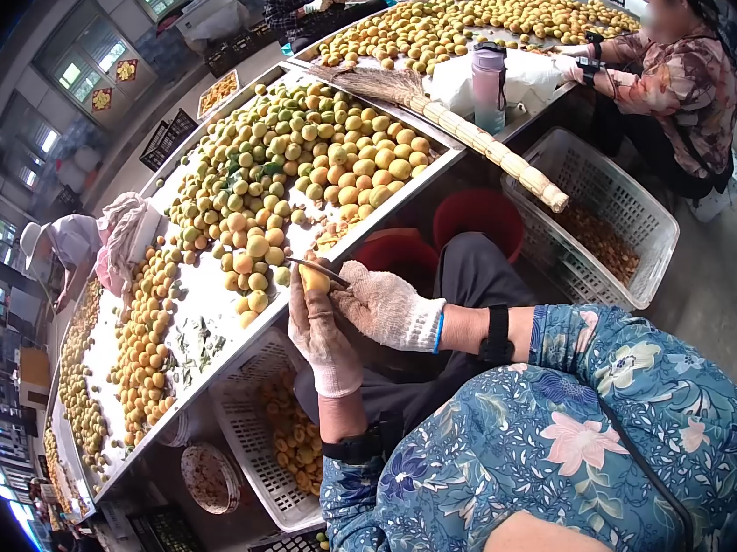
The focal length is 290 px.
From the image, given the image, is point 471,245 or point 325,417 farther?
point 471,245

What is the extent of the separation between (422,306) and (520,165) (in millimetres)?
348

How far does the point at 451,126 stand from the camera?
0.532 meters

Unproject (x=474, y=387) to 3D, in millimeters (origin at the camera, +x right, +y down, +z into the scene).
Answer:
(109, 117, 272)

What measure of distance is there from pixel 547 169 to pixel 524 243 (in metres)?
0.333

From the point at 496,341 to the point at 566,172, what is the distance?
0.879m

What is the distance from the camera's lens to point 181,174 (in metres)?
0.949

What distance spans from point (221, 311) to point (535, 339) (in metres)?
0.660

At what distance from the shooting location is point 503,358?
0.899ft

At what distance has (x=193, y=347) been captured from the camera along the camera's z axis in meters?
0.647

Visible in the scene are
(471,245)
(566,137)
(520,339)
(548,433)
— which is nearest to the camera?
(548,433)

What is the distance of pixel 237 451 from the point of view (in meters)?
0.650

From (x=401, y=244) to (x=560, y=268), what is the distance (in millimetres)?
489

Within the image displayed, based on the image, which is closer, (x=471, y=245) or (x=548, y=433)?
(x=548, y=433)

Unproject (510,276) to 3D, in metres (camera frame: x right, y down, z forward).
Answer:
(0.245, 0.002, 0.457)

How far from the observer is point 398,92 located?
0.597 metres

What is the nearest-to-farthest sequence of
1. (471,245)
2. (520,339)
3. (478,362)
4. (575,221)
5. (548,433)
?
1. (548,433)
2. (520,339)
3. (478,362)
4. (471,245)
5. (575,221)

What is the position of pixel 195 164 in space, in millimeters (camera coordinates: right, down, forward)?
(-681, -431, 921)

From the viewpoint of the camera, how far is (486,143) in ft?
1.582

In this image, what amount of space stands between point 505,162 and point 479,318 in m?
0.340

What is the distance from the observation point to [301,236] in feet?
2.103

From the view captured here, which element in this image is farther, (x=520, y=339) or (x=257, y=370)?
(x=257, y=370)

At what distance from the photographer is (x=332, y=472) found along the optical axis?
279mm
